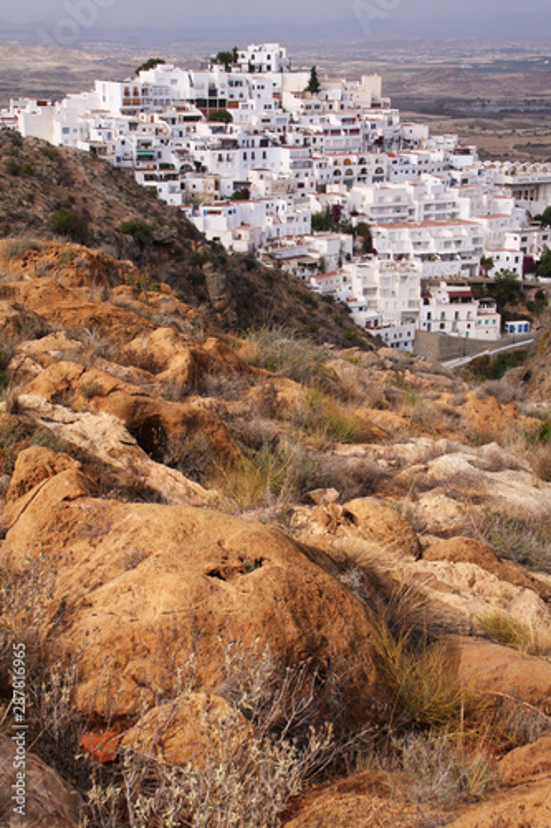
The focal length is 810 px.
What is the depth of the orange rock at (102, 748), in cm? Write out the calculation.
Opposite edges: (80, 744), (118, 744)
Physical span ≈ 8.8 cm
Span in pixels = 118 - 80 = 38 px
Depth = focal length · physical span / span in pixels = 810 · 8.8 / 38 = 187.6 cm
